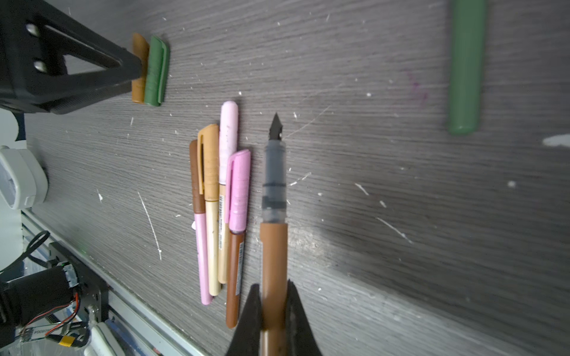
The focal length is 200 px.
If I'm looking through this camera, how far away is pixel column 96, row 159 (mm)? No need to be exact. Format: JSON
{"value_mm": 275}
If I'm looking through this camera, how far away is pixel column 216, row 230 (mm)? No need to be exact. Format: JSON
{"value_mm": 167}
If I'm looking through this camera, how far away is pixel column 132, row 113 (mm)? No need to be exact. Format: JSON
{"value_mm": 225}
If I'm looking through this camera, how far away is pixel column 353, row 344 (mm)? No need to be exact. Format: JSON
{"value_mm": 128}
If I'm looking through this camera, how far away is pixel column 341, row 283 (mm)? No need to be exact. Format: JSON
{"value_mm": 129}
